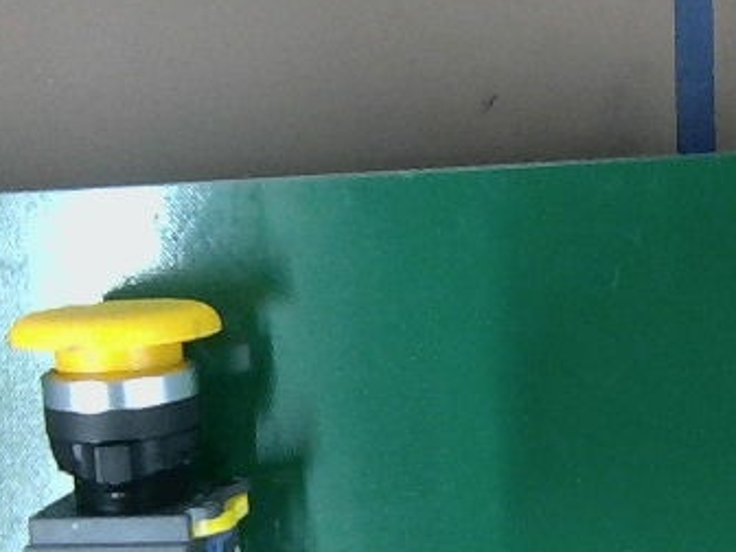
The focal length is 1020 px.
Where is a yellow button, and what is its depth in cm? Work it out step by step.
Position in the image: (110, 338)
Edge pixels: (12, 343), (213, 333)
Span in the image = sqrt((213 - 12)^2 + (343 - 333)^2) = 201 px
True span: about 3.8 cm
Depth = focal length * true span / span in the image = 1020 * 3.8 / 201 = 19.3 cm
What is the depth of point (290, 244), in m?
0.216
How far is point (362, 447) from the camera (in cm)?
21.7
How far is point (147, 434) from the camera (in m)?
0.197
